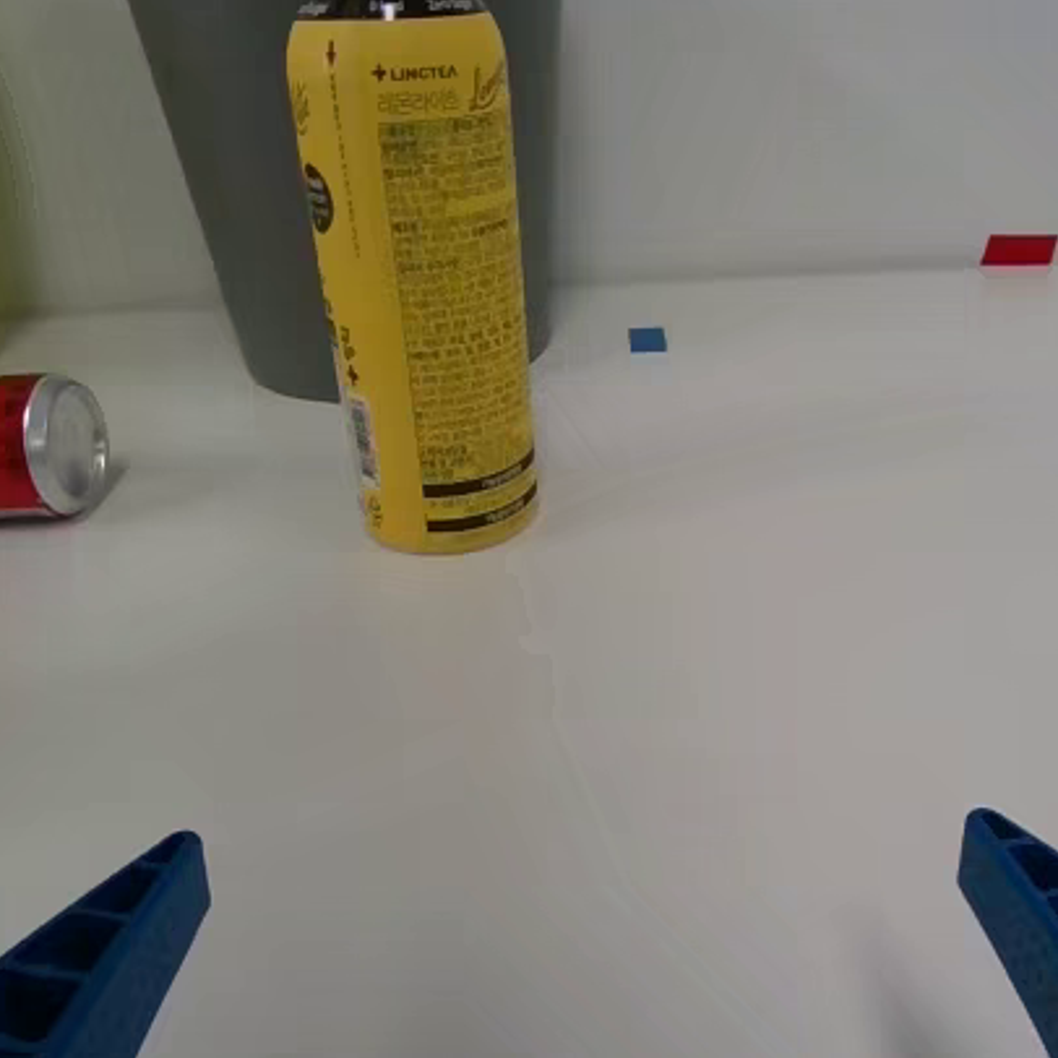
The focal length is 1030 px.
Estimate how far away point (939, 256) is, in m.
0.621
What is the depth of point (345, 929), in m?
0.219
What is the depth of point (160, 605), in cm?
33.0
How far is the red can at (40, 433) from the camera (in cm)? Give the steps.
Real span ≈ 5.1 cm
Endpoints: (40, 376), (40, 519)
Apparent span = 519 − 376 = 143 px
Depth = focal length × real span / apparent span = 1030 × 5.1 / 143 = 36.7 cm
